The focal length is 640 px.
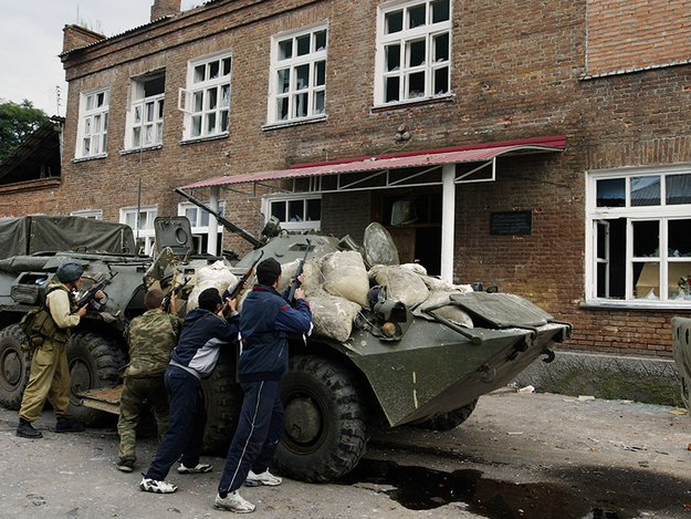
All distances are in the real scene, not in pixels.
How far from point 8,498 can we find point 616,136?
8.09m

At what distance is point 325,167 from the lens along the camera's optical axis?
33.6 feet

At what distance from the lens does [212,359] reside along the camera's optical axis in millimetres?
4616

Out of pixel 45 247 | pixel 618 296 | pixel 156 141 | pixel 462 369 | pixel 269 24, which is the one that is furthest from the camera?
pixel 156 141

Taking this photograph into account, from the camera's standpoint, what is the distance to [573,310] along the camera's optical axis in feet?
29.0

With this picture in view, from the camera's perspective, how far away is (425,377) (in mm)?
4224

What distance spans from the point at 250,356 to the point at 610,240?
6484 mm

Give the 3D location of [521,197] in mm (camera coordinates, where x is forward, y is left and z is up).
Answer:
(9344, -2589, 912)

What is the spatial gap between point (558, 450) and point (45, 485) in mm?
4140

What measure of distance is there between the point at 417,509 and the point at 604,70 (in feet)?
23.4

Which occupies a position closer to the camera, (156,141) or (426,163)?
(426,163)

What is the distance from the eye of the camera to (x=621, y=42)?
8.72 metres

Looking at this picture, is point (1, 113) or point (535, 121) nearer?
point (535, 121)

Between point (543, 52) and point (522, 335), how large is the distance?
255 inches

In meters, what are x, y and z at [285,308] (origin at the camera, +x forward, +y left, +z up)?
(4.16, 0.39, -0.32)

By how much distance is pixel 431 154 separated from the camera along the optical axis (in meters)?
9.60

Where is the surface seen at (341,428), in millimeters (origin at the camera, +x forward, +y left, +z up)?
(4365, 30, -1156)

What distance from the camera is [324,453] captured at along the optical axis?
4438mm

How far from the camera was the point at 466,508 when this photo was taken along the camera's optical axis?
163 inches

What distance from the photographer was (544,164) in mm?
9166

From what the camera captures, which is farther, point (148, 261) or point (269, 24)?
point (269, 24)

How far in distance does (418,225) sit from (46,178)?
12072 millimetres

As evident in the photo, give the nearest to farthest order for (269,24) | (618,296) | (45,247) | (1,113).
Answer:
1. (618,296)
2. (45,247)
3. (269,24)
4. (1,113)
